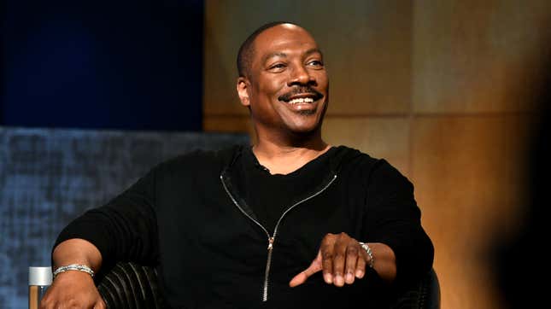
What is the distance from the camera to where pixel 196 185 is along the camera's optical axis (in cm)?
505

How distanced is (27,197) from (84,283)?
2.45 m

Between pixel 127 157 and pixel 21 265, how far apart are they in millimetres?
612

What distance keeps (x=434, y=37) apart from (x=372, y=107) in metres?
0.61

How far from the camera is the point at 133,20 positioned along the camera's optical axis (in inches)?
310

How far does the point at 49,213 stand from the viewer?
6.70 m

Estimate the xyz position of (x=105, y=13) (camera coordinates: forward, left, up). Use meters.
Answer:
(7.68, 0.75, 0.62)

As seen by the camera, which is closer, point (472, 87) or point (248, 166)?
point (248, 166)

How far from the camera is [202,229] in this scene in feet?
16.0

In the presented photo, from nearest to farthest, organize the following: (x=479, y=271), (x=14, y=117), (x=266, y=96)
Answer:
(x=266, y=96), (x=479, y=271), (x=14, y=117)

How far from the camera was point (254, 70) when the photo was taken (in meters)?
5.18

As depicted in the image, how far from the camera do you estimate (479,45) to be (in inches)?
236

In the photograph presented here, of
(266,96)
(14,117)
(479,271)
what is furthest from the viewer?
(14,117)

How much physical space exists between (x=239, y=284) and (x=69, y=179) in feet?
7.21

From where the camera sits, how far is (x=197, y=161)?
519 cm

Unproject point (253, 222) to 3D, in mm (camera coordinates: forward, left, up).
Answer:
(4762, 60, -185)

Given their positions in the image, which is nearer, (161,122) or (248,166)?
(248,166)

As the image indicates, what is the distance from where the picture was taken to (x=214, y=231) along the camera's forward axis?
4840 millimetres

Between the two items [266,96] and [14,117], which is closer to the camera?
[266,96]

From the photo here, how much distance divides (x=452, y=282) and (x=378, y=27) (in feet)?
3.68

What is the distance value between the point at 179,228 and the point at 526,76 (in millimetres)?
1397

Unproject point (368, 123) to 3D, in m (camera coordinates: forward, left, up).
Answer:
(6.89, -0.37, 0.12)

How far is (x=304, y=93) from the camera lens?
4945mm
